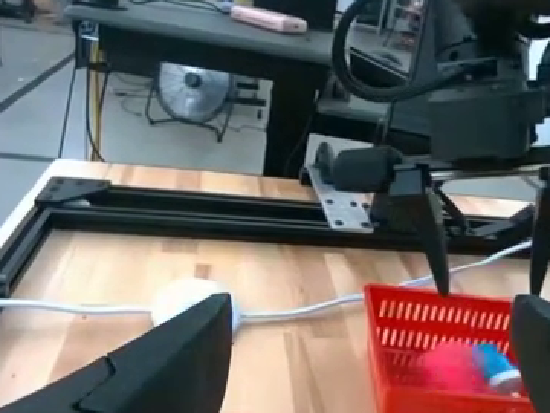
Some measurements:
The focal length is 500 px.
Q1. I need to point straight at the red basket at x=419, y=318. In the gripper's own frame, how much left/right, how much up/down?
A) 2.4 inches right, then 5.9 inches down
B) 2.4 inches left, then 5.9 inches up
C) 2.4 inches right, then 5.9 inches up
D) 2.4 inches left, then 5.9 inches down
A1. A) 2.4 inches right, then 5.9 inches down

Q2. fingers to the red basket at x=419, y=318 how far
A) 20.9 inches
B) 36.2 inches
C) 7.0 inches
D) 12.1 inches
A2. D) 12.1 inches

